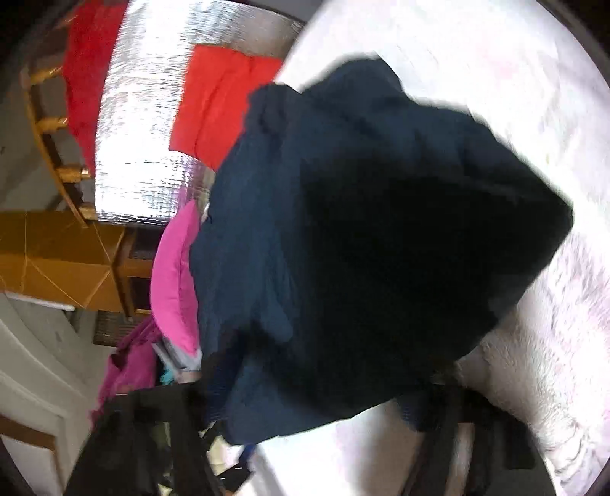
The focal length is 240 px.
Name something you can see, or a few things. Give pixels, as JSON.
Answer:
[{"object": "white fluffy blanket", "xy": [562, 299]}]

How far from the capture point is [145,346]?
2.556 ft

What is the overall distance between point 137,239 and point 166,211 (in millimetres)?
208

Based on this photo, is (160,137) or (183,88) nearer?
(183,88)

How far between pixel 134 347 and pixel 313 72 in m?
1.15

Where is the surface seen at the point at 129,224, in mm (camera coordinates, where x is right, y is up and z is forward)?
(-869, 207, 888)

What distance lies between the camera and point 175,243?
1.776ft

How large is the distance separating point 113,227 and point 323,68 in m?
1.22

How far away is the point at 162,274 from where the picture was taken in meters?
0.57

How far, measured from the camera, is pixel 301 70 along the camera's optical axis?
0.29m

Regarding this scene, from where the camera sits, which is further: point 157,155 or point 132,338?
point 132,338

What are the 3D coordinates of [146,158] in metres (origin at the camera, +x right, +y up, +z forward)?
(-0.656, 0.443, 0.713)

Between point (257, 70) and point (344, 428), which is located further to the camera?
point (257, 70)

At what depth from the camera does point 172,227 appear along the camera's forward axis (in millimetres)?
557

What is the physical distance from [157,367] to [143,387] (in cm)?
11.1

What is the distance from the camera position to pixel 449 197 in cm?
8.2

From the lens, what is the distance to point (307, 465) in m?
0.18

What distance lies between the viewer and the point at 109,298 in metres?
0.89
